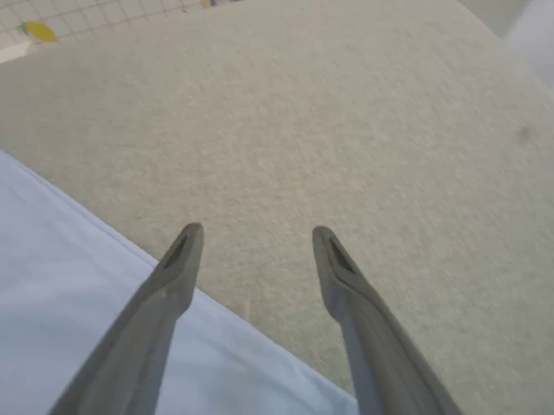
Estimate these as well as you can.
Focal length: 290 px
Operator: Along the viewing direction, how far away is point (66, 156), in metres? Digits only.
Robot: 0.219
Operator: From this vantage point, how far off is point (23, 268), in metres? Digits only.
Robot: 0.171
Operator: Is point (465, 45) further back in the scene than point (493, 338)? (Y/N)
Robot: Y.
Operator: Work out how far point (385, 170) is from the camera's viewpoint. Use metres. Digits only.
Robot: 0.208
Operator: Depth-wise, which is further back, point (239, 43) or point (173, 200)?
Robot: point (239, 43)
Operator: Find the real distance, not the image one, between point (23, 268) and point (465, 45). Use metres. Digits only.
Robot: 0.424
